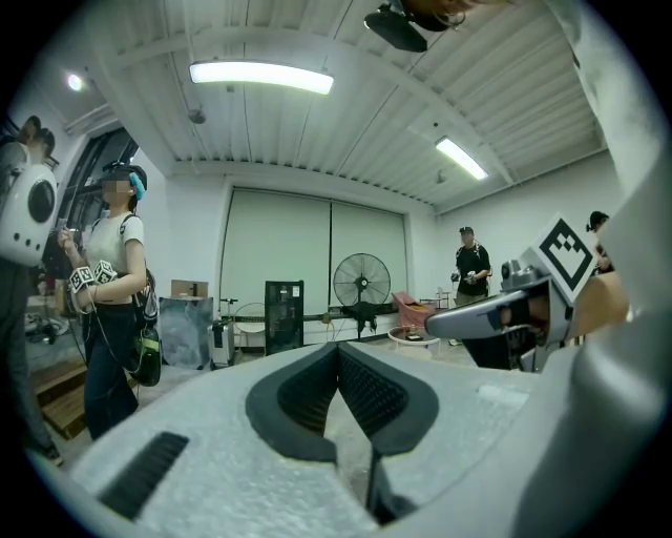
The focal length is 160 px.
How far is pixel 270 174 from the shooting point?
7.775 feet

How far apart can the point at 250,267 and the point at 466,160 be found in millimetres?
3499

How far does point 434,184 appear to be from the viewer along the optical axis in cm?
270.0

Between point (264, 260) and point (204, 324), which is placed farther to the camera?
point (264, 260)

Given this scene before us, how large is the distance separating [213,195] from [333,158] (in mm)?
2046

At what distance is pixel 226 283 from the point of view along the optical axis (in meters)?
2.224

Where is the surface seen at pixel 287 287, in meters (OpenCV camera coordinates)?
(-0.498, 0.235, 1.578)

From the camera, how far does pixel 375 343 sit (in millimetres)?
2533

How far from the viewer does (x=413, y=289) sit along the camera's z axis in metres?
3.232

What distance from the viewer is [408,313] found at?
243.4 cm

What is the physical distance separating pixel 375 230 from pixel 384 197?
74.8cm

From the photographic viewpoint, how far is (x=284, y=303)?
61.05 inches

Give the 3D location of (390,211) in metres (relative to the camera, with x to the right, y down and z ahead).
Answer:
(1.239, -1.206, 3.412)

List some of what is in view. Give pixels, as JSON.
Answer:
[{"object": "strip light", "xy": [260, 73]}, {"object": "person", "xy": [111, 294]}]

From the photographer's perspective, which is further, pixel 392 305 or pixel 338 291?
pixel 392 305

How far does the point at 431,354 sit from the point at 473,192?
312.8 centimetres

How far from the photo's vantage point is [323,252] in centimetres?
283.7
